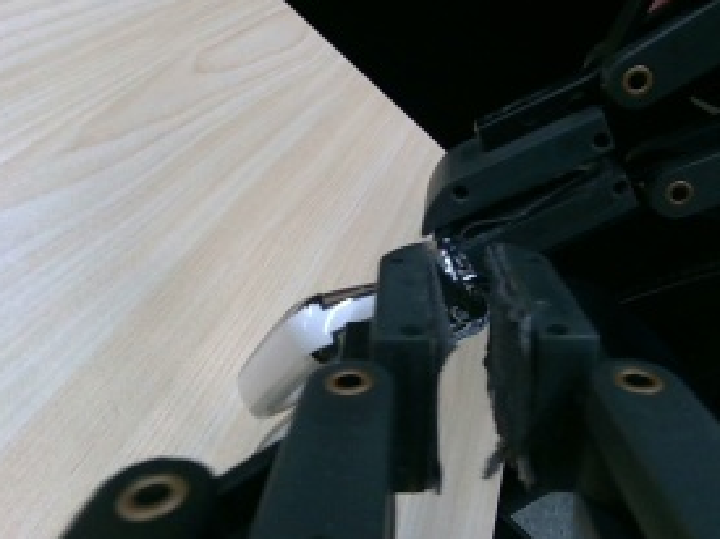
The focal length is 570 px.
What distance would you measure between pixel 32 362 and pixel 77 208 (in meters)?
0.064

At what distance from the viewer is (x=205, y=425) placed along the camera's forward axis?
8.47 inches

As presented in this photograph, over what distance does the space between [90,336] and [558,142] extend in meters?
0.173

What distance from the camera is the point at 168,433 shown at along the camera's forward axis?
8.13 inches

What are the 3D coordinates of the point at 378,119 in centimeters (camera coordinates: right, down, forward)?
(1.4, -10.6, 39.9)

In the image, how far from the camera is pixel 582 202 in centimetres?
10.9

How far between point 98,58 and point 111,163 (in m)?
0.061

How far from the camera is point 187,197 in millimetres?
263

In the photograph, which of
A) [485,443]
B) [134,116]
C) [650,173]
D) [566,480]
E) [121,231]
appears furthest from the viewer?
[485,443]

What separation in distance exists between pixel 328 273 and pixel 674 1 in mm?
218

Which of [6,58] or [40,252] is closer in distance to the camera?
[40,252]

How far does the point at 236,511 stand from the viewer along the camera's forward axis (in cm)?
6.4

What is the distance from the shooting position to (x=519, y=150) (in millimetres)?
107

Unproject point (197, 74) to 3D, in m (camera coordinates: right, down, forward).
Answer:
(-0.086, -0.104, 0.309)

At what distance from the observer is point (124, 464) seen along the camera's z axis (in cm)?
19.3

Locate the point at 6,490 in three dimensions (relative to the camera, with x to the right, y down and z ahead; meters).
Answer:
(-0.099, 0.062, 0.172)

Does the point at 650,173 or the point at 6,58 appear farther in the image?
the point at 6,58

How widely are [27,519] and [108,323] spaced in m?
0.066

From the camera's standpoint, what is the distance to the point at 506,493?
29.1 cm

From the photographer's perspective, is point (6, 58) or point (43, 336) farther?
point (6, 58)

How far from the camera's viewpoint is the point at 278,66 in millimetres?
358

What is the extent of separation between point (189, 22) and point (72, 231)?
164 mm

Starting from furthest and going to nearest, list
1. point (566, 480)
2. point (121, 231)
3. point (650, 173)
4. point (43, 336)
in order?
1. point (121, 231)
2. point (43, 336)
3. point (650, 173)
4. point (566, 480)
